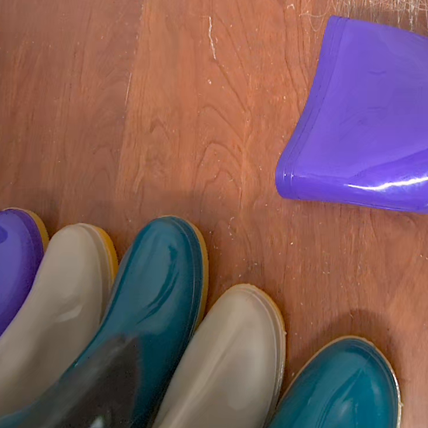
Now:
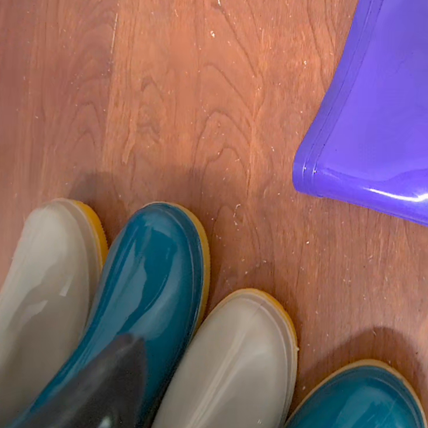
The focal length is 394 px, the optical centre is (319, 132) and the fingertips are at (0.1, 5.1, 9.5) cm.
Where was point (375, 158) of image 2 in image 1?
[341, 160]
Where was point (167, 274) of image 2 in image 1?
[171, 277]
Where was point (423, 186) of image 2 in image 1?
[379, 177]
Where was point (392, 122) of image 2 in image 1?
[352, 131]
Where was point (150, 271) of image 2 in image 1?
[155, 275]
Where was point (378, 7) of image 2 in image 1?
[337, 49]
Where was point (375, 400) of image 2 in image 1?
[353, 368]
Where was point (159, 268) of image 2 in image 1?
[163, 272]
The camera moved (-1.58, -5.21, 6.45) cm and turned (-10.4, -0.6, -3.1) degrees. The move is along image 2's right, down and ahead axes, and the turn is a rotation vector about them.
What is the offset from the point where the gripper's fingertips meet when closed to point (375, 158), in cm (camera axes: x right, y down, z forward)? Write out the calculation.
Match in image 1: (341, 160)
Lens distortion: small
Corrected for the turn = (341, 160) rotated by (10.4, 0.6, 3.1) degrees = (346, 90)
Shift in y = 90 - 158 = -68 px
Pixels from centre = 90 - 132 = -42 px
Depth = (focal length × move down - pixels from centre × move ahead) / shift = (394 × (-5.21) - (-42) × 6.45) / (-68) = (-2052.74 - (-270.9)) / (-68) = -1781.84 / (-68) = 26.2 cm
Right of the camera = (x - centre x) × depth / focal length = (375 - 319) × 26.2 / 394 = 3.7 cm
Down from the camera = (y - centre y) × depth / focal length = (158 - 132) × 26.2 / 394 = 1.7 cm
From the fingertips = (right, down, depth) - fingertips = (3.7, 1.7, 26.2) - (0.1, 5.1, 9.5) = (3.6, -3.4, 16.7) cm
Between the fingers? no
